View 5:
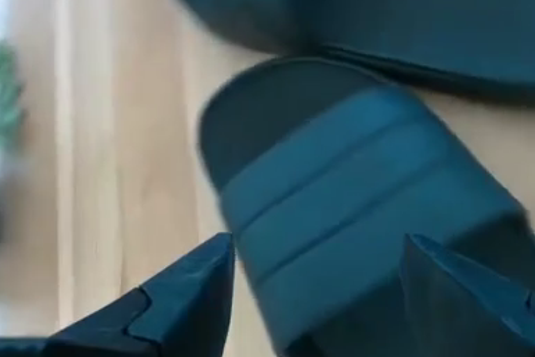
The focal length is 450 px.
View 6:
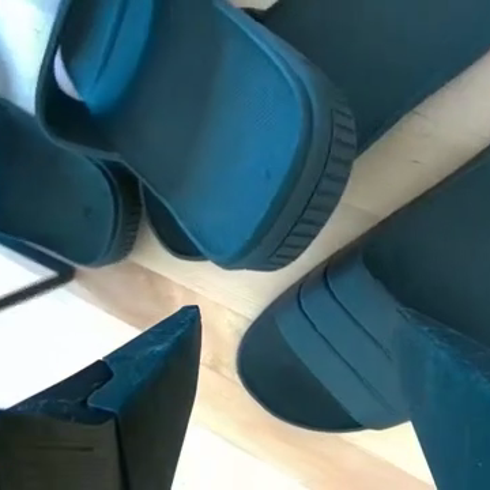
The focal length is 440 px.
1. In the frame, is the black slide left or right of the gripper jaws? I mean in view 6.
right
